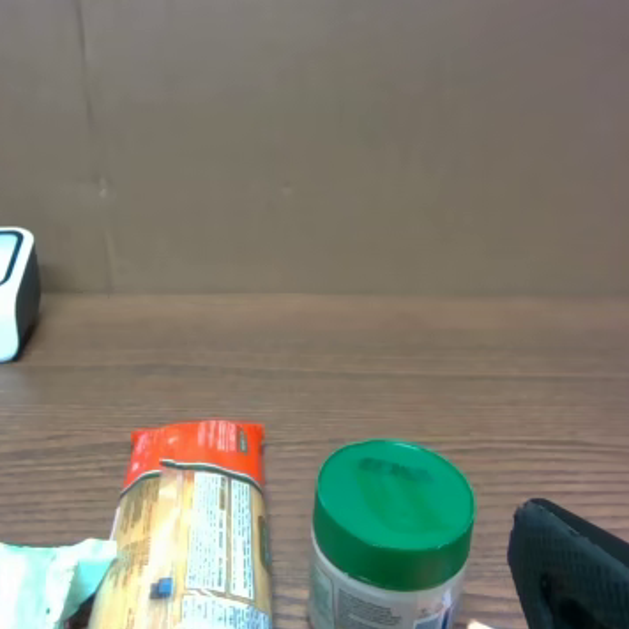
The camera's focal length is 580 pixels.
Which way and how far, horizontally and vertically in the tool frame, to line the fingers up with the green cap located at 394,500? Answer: Right 6.3 cm, down 9.6 cm
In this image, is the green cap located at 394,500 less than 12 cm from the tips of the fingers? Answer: No
